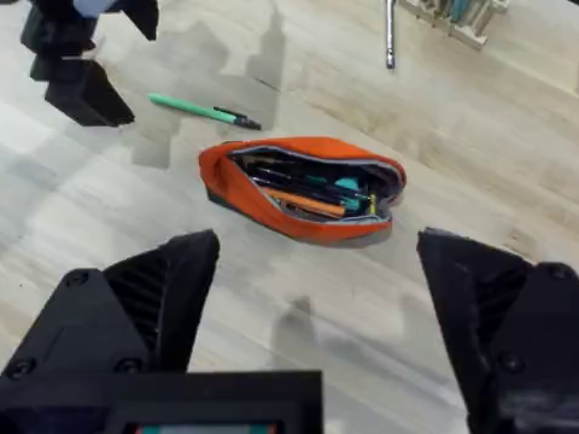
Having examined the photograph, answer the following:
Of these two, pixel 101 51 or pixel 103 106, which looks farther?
pixel 101 51

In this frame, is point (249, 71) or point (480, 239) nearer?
point (480, 239)

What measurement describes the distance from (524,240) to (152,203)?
1.470 ft

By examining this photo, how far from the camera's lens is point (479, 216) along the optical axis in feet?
1.719

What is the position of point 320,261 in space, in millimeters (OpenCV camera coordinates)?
(37, 52, 518)

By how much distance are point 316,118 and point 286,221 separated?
15.5 centimetres

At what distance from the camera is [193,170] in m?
0.545

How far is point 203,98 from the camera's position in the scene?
56.5 cm

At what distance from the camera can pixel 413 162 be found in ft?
1.772

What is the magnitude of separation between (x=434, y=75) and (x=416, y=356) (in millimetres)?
354

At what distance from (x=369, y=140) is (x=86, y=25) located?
32.7 centimetres

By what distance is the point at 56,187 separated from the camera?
21.43 inches

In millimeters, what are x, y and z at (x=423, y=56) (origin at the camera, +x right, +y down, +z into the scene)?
(178, -213, 570)

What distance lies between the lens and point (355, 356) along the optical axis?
0.495m

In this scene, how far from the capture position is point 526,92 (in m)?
0.557

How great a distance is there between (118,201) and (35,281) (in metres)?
0.127

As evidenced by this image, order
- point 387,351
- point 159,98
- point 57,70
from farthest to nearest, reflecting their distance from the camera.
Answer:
point 159,98 > point 387,351 > point 57,70

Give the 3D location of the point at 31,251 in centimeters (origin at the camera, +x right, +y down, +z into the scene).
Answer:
(-29.7, 4.0, 52.9)

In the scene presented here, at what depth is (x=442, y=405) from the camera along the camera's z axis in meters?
0.481

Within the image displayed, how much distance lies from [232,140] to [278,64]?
0.391 ft

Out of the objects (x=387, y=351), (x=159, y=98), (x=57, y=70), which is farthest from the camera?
(x=159, y=98)

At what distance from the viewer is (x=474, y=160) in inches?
21.20

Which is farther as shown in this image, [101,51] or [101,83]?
[101,51]
